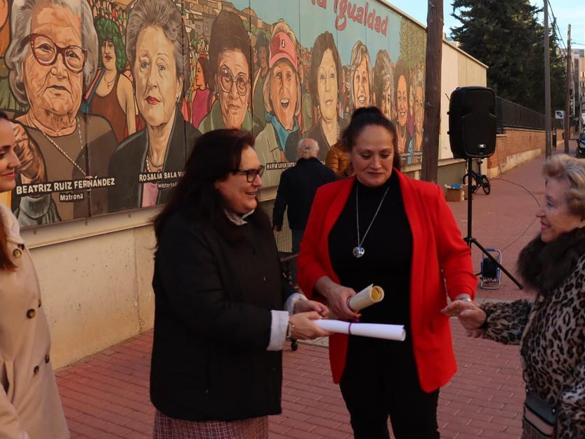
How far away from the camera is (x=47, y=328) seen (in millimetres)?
2239

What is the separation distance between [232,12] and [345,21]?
13.8ft

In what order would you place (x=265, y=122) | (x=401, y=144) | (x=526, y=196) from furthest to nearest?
(x=526, y=196) > (x=401, y=144) > (x=265, y=122)

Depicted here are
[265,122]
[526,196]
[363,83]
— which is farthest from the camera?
[526,196]

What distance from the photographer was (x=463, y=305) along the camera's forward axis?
101 inches

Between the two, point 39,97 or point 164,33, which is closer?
point 39,97

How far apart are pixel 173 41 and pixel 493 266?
4.72 metres

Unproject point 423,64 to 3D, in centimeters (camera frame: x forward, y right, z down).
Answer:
(1646, 320, -379)

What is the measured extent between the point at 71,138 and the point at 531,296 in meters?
4.95

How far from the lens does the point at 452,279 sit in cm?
279

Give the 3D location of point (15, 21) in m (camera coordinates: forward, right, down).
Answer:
(4.94, -2.01, -1.44)

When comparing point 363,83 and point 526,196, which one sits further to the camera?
point 526,196

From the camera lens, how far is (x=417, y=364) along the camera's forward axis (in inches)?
103

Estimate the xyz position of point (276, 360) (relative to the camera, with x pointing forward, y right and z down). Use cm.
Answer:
(227, -5, 47)

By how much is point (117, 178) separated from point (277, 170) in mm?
3389

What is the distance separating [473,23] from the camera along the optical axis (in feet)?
125

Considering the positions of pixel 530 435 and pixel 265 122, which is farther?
pixel 265 122

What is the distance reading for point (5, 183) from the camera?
2.03 meters

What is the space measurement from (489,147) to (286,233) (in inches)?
120

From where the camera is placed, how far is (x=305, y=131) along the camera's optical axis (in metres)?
9.93

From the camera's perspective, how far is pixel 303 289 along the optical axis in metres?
2.89

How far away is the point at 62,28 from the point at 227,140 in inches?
148

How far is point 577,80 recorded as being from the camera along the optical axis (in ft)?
222
